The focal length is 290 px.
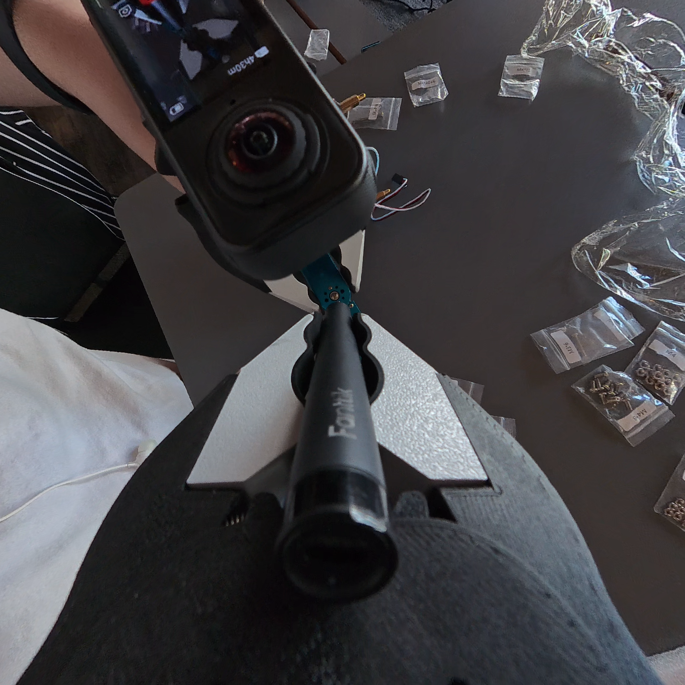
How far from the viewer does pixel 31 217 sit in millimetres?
807

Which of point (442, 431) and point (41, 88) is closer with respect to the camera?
point (442, 431)

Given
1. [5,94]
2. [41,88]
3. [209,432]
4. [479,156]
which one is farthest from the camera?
[479,156]

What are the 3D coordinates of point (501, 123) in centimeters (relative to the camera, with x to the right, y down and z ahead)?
(17.5, -24.1, 31.7)

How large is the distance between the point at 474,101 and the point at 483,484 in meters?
0.423

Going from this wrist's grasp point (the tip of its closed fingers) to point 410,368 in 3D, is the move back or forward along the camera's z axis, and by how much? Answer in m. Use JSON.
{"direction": "back", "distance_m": 0.056}

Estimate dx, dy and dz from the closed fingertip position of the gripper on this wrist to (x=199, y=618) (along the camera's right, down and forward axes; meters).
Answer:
(-0.019, 0.054, -0.111)

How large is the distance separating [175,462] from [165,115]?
0.086 m

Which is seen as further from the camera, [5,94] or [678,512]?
[678,512]

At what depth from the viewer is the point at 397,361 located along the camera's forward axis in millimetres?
100

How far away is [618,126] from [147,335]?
1235mm

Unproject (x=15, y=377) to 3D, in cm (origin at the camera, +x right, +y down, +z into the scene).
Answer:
(-21.6, 2.3, 19.0)

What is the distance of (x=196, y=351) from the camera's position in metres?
0.300

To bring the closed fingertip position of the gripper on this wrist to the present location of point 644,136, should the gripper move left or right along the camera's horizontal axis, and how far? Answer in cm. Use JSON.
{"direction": "right", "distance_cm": 30.8}

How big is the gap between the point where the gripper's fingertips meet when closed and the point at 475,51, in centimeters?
41.7

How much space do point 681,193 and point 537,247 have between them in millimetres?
120

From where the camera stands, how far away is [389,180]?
0.319 meters

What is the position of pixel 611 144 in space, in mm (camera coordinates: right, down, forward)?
(276, -203, 294)

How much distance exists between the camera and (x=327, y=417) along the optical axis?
0.067 metres

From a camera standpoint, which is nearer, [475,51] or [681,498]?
[681,498]

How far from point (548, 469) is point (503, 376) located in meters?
0.081

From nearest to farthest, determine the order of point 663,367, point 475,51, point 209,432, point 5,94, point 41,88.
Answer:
1. point 209,432
2. point 41,88
3. point 5,94
4. point 663,367
5. point 475,51

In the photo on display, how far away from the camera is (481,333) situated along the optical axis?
269mm

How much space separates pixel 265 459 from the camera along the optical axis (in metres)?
0.068

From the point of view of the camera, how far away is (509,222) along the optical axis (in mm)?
290

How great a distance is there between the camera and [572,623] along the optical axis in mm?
41

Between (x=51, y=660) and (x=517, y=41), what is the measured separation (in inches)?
21.94
